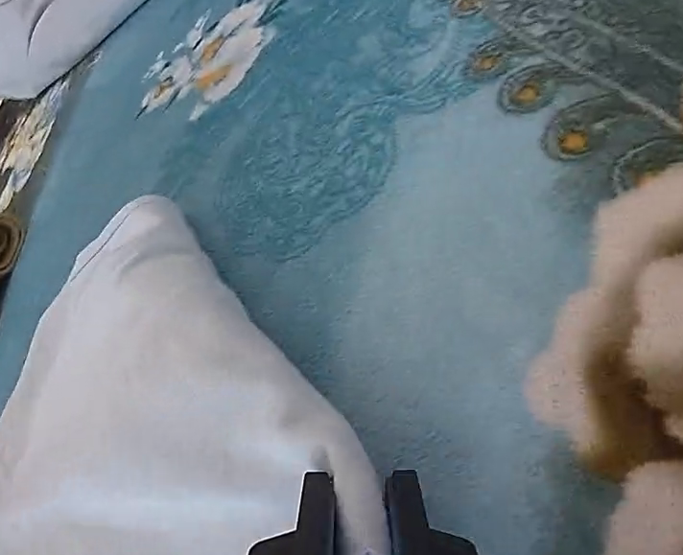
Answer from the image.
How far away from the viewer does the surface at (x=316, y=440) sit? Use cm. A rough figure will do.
13 cm
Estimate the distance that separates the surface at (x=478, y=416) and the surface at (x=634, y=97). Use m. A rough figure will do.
0.10 m
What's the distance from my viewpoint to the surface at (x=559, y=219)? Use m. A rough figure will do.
0.15 m
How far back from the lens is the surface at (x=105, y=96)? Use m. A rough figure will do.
0.54 m
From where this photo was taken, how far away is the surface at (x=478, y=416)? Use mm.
145 mm
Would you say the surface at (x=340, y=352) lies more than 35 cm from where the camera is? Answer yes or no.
no
